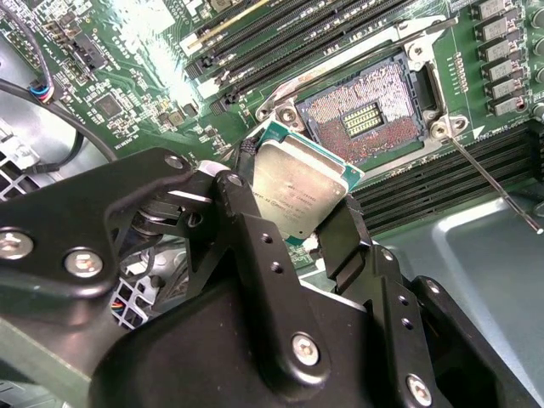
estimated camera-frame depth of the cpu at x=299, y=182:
15.0cm.
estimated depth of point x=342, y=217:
14.8cm.
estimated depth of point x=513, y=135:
18.9cm.
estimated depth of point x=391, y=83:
17.3cm.
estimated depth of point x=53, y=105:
17.7cm.
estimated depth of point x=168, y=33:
16.3cm.
